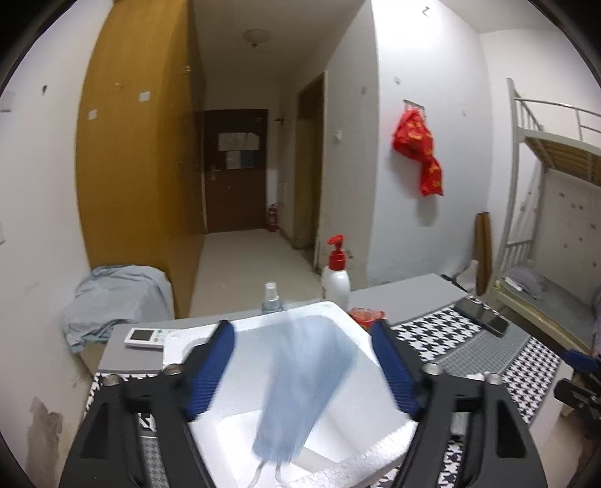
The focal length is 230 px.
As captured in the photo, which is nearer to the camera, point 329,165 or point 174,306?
point 174,306

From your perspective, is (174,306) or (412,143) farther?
(174,306)

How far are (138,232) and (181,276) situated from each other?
20.83 inches

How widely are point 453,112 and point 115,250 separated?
2643 mm

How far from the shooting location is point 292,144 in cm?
272.6

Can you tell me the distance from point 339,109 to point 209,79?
8.399 feet

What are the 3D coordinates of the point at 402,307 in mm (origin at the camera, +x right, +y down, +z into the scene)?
(240, 111, 513)

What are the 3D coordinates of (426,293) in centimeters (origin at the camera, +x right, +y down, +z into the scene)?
(34.7, 9.0, 57.4)

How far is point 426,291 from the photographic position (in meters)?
0.583

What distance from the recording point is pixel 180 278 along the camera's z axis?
4.898ft

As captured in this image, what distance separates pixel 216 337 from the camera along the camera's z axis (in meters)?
0.088

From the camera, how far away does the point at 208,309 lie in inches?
68.19

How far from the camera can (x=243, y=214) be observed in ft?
12.240

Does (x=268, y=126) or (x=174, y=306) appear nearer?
(x=174, y=306)

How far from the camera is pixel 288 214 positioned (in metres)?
3.194

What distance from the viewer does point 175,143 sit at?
1363mm

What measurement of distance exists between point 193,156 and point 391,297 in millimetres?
2649
